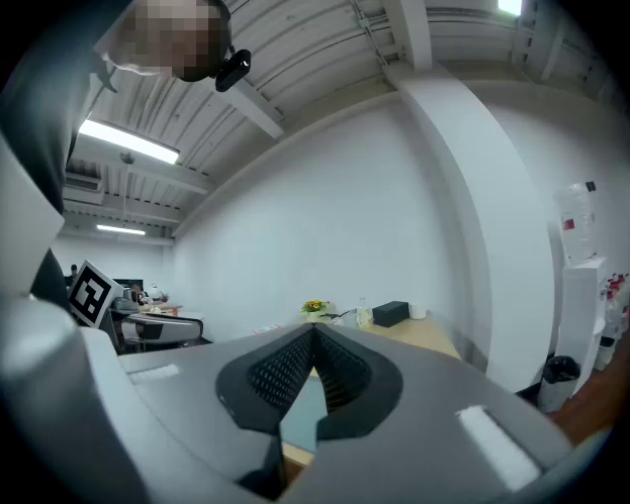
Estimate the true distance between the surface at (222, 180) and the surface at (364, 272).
2.14 m
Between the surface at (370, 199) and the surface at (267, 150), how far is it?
1.28 m
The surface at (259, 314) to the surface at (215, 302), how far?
0.87 m
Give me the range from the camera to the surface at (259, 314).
1.51 m
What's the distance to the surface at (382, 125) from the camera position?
1.10 m
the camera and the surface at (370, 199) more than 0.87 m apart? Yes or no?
yes
